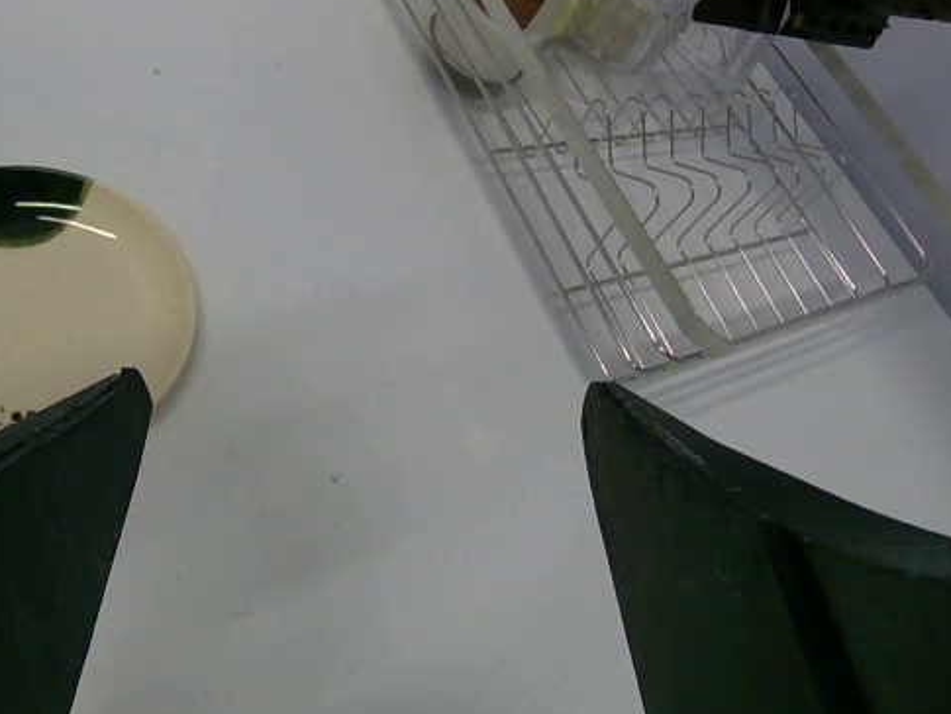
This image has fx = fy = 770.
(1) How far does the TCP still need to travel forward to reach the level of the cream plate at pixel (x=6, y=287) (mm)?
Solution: 156 mm
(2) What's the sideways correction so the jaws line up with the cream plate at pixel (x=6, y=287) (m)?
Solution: Left by 0.183 m
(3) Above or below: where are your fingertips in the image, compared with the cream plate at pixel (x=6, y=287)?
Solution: Below
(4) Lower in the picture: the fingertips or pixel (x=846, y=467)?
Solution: Pixel (x=846, y=467)
